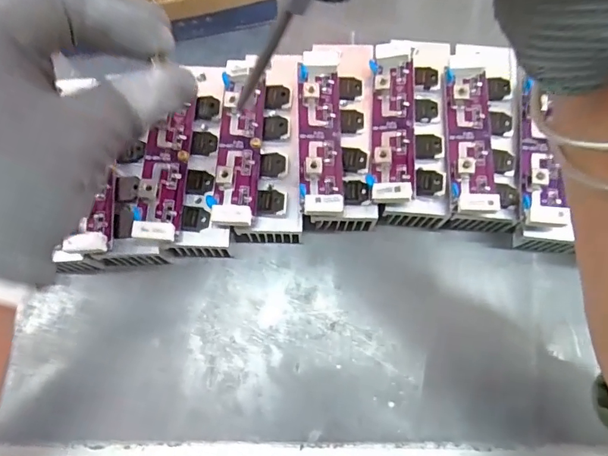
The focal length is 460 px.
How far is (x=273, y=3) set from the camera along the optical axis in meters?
0.343

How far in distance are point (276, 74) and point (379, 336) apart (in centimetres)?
18.4

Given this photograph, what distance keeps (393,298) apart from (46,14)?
0.240m

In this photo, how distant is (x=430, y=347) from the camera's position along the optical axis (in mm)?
299

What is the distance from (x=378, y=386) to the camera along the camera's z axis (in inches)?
11.44

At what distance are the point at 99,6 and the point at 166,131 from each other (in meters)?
0.115

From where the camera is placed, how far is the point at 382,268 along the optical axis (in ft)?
1.018

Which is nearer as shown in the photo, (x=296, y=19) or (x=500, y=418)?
(x=500, y=418)

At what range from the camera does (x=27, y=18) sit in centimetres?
15.9

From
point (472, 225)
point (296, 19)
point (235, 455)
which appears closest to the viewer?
point (235, 455)

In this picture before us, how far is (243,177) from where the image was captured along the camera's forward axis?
0.284m

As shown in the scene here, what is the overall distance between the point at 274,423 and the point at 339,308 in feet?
0.268

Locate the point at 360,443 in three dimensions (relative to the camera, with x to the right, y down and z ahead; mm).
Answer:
(35, 132, 285)

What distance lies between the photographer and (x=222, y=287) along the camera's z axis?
0.310 meters

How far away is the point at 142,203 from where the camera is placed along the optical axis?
274 mm

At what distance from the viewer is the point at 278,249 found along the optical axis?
1.022 ft

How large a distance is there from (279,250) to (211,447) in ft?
0.424

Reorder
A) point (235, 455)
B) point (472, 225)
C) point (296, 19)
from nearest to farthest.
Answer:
point (235, 455) → point (472, 225) → point (296, 19)

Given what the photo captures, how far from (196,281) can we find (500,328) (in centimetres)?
20.2

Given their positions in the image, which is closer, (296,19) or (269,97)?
(269,97)

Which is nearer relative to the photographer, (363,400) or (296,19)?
(363,400)

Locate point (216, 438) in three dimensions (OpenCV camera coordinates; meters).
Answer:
(-0.054, 0.130, 0.286)

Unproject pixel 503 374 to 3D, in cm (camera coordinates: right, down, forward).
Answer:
(12.7, 9.3, 29.4)
